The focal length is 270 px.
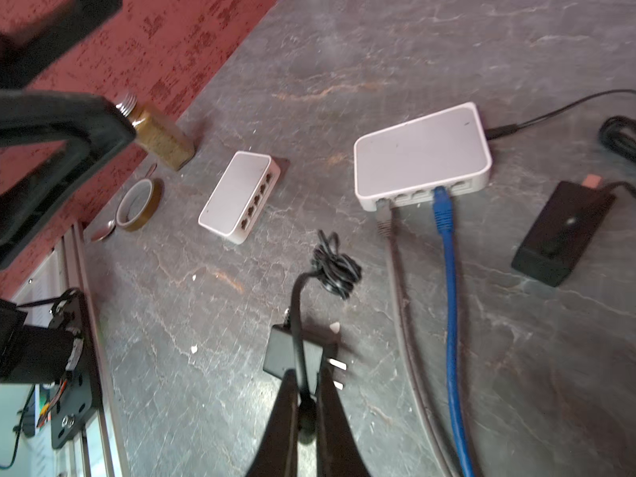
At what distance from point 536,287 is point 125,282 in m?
0.462

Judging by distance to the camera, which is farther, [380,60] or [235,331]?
[380,60]

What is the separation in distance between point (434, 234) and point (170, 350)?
29.1 centimetres

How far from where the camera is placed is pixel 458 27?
0.299m

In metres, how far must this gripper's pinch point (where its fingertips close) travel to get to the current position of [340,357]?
0.129

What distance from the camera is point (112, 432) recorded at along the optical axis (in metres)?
0.280

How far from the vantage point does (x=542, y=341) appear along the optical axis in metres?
0.172

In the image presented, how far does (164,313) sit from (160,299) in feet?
0.078

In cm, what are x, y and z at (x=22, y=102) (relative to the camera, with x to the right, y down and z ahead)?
(-7.5, -3.2, 6.3)

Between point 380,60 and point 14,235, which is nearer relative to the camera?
point 14,235

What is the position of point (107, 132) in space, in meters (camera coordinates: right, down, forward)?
(-0.063, -0.030, 0.076)

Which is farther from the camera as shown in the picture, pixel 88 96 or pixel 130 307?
pixel 130 307

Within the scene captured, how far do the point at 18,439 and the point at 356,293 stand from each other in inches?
19.11

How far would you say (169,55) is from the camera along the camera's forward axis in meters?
0.510

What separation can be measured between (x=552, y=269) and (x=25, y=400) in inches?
24.48

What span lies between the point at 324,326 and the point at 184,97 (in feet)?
1.875

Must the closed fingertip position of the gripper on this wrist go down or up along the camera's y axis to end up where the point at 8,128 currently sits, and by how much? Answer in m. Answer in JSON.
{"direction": "up", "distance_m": 0.075}

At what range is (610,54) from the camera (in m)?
0.221

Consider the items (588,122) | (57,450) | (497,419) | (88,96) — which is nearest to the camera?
(88,96)

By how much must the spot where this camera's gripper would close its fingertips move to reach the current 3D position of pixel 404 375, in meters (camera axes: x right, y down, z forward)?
(0.067, 0.042, 0.099)

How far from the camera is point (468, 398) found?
17.5 cm

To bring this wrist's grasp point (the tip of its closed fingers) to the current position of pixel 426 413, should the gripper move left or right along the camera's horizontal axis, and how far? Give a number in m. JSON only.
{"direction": "right", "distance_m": 0.075}

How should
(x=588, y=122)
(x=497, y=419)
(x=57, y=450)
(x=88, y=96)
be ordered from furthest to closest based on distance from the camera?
(x=57, y=450), (x=588, y=122), (x=497, y=419), (x=88, y=96)

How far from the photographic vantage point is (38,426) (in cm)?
32.8

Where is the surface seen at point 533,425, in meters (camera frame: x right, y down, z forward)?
(0.120, 0.098, 0.160)

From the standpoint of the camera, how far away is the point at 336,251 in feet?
0.832

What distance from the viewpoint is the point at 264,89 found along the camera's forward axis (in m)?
0.420
